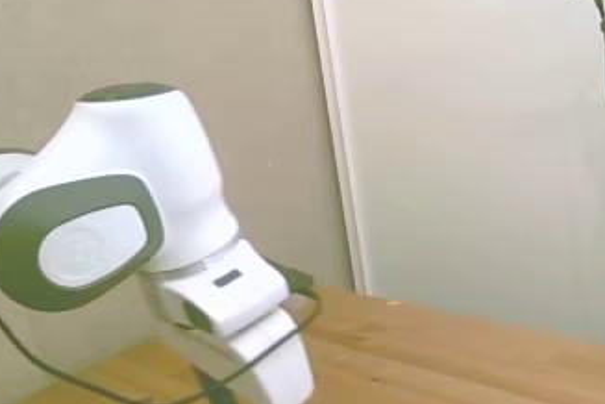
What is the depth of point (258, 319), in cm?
50.9
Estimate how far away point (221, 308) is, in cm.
50.5
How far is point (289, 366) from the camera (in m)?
0.52
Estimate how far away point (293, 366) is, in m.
0.52
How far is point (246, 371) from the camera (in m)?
0.54
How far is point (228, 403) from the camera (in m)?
0.65
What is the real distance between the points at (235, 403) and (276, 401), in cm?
16.0
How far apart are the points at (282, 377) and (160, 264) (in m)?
0.12
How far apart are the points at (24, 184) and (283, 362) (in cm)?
20.8
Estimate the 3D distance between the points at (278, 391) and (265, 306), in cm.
6.2
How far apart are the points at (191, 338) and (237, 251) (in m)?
0.12
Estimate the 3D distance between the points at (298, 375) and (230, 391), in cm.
15.7
